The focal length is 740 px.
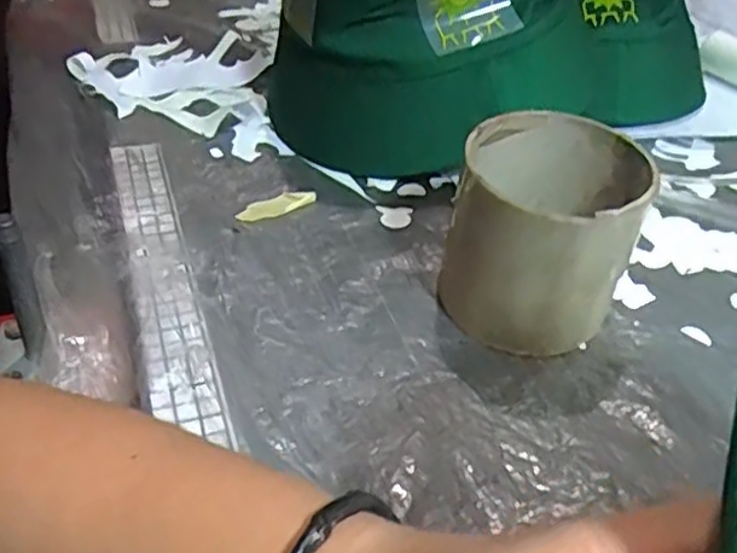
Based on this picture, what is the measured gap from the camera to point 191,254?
390 mm

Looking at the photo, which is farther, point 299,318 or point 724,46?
point 724,46

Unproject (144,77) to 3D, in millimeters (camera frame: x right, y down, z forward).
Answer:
(-169, -150, 555)

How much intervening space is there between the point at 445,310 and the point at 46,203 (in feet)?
0.830

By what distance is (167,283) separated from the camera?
0.371 m

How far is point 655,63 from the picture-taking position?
54.2 cm

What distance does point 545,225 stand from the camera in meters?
0.312

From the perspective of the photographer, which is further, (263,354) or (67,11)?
(67,11)

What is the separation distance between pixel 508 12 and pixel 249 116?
188mm

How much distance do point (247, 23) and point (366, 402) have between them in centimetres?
45.3

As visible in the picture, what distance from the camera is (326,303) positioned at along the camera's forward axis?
38.0 cm

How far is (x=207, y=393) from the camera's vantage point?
33.2 cm

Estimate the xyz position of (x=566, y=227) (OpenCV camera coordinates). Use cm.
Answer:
(8.4, -2.1, 31.3)

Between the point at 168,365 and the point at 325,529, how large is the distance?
17.0 centimetres

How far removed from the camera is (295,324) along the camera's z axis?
0.368m

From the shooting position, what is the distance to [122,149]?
487mm

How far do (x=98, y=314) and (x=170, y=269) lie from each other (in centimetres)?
4.4

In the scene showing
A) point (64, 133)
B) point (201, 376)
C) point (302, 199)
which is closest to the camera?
point (201, 376)

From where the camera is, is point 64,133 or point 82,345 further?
point 64,133

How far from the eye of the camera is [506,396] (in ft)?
1.130

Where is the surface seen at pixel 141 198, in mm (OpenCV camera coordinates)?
(-137, -47, 444)

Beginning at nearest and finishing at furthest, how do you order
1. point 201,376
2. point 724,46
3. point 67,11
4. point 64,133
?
point 201,376 → point 64,133 → point 724,46 → point 67,11

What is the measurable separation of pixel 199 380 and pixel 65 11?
0.530 m
